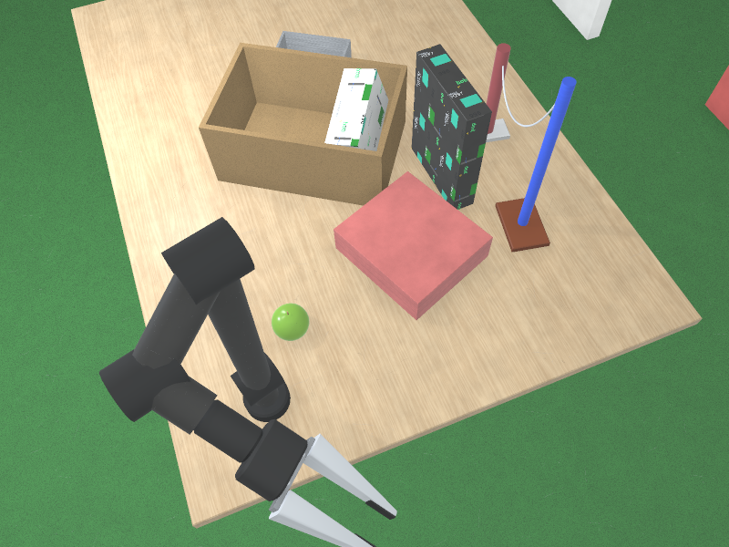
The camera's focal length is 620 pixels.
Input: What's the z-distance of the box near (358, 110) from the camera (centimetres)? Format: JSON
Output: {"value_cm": 125}
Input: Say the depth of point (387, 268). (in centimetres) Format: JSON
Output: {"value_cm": 119}
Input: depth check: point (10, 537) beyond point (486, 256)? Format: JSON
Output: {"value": true}
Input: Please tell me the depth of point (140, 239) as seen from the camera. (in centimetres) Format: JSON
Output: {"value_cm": 133}
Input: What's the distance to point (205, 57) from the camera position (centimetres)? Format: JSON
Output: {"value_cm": 161}
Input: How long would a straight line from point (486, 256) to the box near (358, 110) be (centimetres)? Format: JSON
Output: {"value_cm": 39}
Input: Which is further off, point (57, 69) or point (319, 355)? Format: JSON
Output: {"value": "point (57, 69)"}
